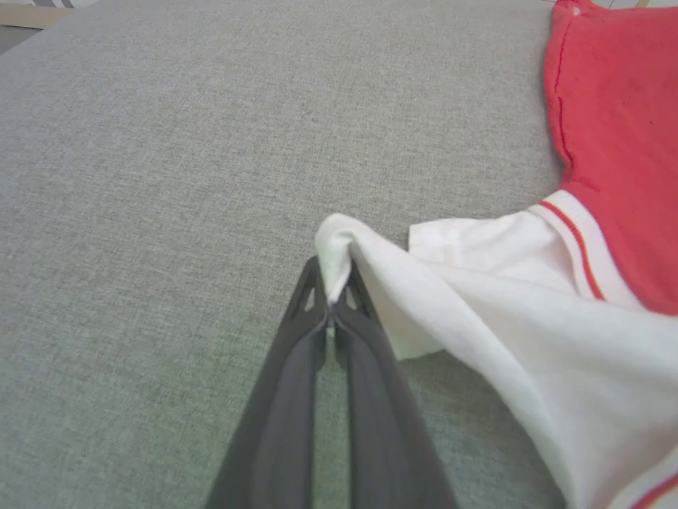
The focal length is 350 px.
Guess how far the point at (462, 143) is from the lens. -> Depth: 18.4 cm.
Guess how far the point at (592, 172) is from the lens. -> Depth: 16.3 cm.
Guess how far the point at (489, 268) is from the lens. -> Depth: 14.2 cm.
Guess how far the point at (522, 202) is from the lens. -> Depth: 16.5 cm.
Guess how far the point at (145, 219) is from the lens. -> Depth: 15.2 cm.
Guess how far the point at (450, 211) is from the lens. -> Depth: 16.1 cm.
